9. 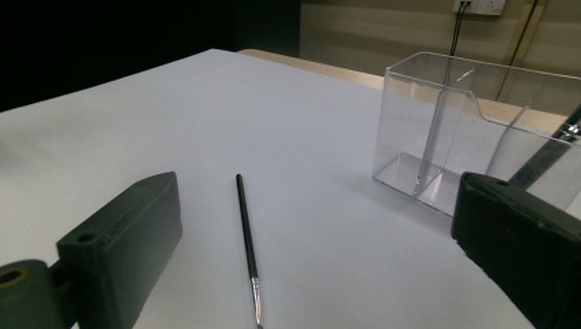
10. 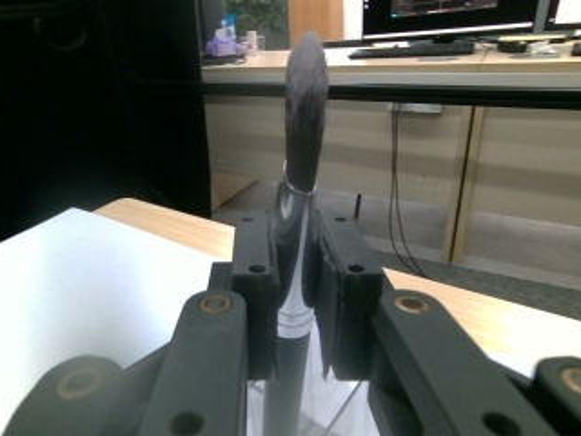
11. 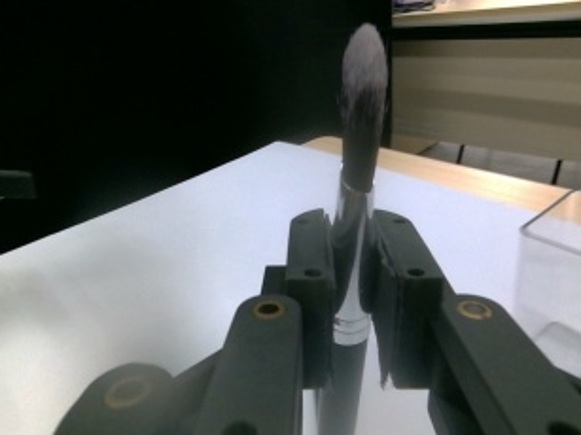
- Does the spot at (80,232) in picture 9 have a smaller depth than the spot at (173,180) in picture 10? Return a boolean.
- true
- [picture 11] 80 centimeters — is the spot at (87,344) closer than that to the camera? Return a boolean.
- true
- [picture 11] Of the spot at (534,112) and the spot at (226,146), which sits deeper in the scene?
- the spot at (534,112)
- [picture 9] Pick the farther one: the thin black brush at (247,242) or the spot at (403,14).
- the spot at (403,14)
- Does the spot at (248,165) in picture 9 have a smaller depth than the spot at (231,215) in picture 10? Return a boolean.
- true
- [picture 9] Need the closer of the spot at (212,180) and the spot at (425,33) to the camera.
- the spot at (212,180)
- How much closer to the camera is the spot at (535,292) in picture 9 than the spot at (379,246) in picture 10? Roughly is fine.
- 163 centimeters
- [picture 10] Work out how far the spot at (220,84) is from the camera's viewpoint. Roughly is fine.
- 123 centimeters
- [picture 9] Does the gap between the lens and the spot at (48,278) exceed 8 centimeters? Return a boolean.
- false
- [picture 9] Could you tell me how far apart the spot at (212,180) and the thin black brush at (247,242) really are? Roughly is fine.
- 9 centimeters
